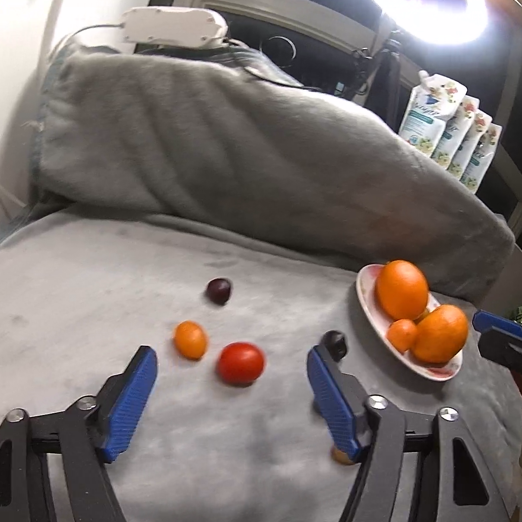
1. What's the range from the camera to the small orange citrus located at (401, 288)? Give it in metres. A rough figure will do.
0.26 metres
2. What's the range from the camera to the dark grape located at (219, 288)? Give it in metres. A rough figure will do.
0.23 metres
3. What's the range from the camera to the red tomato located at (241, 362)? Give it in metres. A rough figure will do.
0.17 metres
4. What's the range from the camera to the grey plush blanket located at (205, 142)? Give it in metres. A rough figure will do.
0.24 metres
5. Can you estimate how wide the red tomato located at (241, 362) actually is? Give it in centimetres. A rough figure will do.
3 centimetres
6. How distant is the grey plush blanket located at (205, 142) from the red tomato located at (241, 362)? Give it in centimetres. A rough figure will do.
21 centimetres
